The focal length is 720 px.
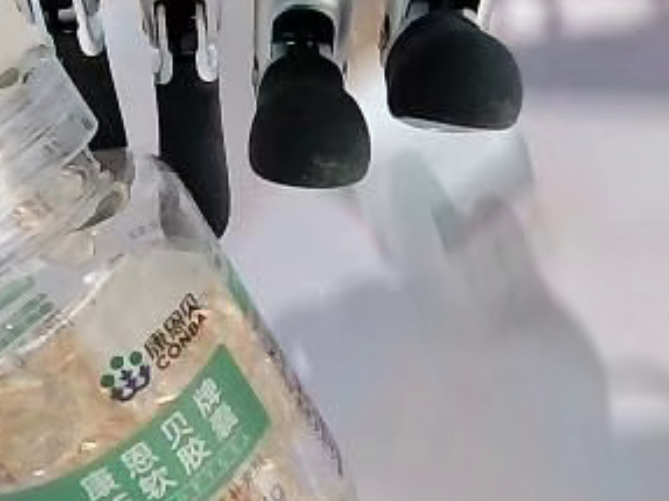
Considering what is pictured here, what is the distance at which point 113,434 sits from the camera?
0.08 metres

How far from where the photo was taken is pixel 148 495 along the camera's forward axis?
0.271 ft

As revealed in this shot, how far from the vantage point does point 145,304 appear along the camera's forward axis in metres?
0.08

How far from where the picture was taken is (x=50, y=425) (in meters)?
0.08

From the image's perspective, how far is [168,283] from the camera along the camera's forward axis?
85 millimetres

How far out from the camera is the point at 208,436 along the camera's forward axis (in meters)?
0.09

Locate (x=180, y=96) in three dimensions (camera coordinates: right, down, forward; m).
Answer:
(-0.027, -0.026, 0.121)

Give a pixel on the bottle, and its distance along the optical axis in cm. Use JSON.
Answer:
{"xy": [141, 464], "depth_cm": 8.1}

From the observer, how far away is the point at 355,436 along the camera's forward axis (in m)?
0.20

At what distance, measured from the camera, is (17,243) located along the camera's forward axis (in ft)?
0.25
